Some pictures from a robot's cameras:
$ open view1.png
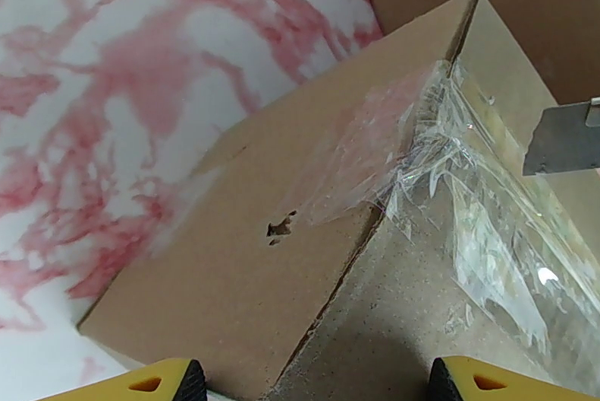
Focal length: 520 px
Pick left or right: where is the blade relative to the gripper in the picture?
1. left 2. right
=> 2.
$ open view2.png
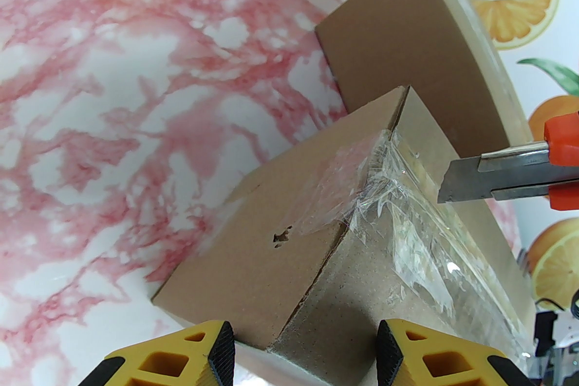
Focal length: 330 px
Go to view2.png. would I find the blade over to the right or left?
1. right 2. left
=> 1.
